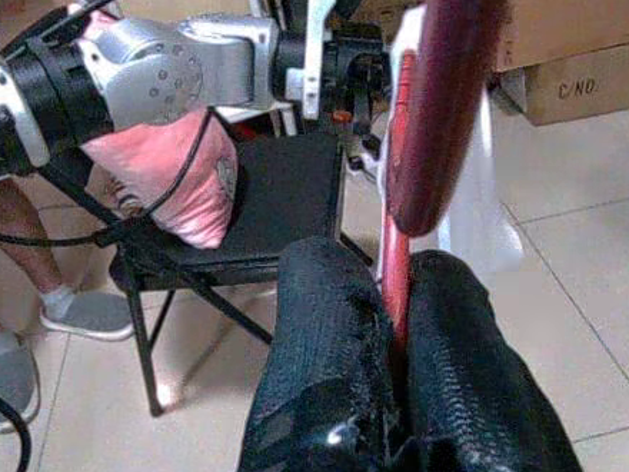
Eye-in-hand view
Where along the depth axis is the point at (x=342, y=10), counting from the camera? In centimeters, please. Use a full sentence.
The z-distance from the camera to the point at (x=342, y=10) is 34.8 centimeters.
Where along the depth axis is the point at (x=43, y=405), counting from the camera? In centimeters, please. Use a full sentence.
The z-distance from the camera to the point at (x=43, y=405) is 121.1 centimeters.
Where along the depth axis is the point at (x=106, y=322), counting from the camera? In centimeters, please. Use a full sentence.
The z-distance from the camera to the point at (x=106, y=322) is 133.2 centimeters.
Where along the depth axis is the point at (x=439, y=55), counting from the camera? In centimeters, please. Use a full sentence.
The z-distance from the camera to the point at (x=439, y=55) is 6.2 centimeters.
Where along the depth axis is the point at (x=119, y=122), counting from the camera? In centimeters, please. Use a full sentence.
The z-distance from the camera to the point at (x=119, y=122) is 35.7 centimeters.
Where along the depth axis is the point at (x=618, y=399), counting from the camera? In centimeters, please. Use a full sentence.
The z-distance from the camera to the point at (x=618, y=399) is 95.9 centimeters.
